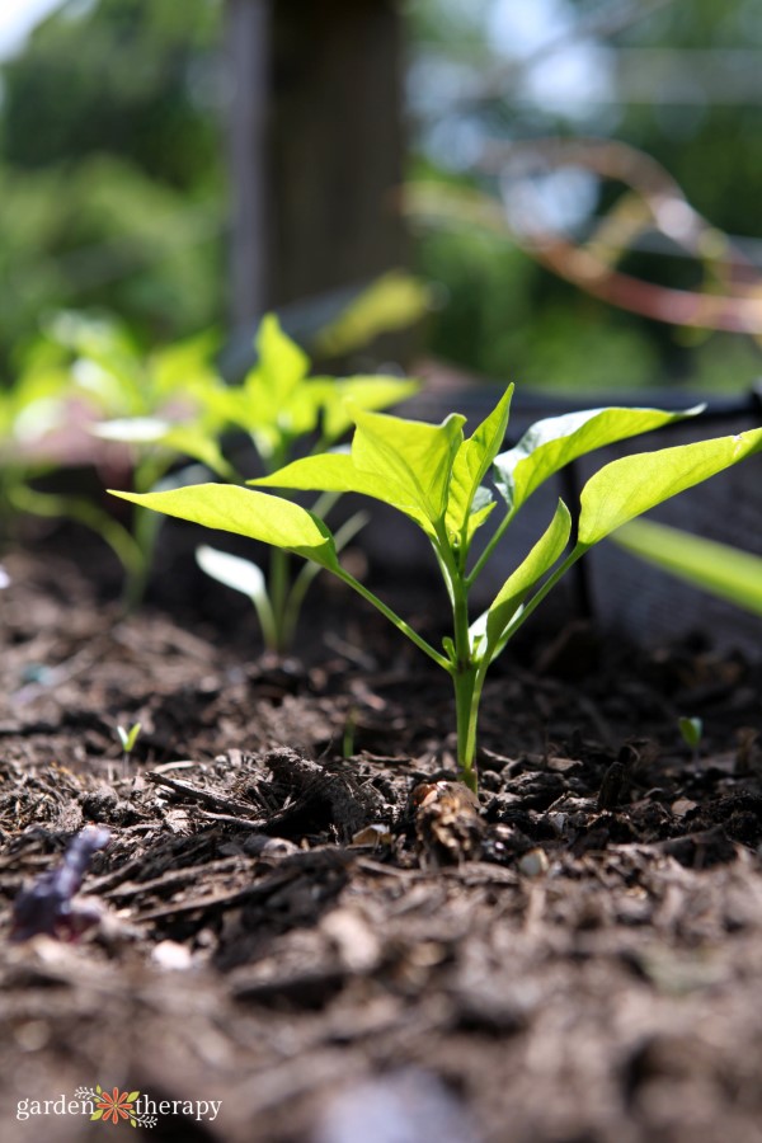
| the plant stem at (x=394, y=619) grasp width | 0.2 centimetres |
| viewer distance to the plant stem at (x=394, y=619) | 32.5 centimetres |
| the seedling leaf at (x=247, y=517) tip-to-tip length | 4.8 centimetres |
